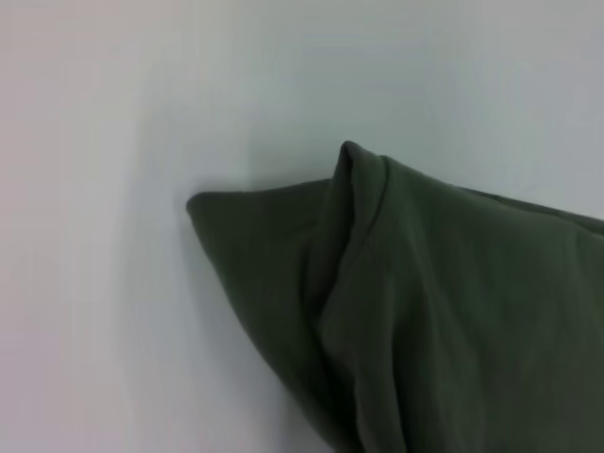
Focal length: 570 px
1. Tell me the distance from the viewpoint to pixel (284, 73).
~23.4 centimetres
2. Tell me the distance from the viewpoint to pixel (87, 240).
~18.3 centimetres
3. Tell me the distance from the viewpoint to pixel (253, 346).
~20.3 centimetres
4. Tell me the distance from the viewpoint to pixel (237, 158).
~21.5 centimetres
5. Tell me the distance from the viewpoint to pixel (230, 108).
~21.8 centimetres
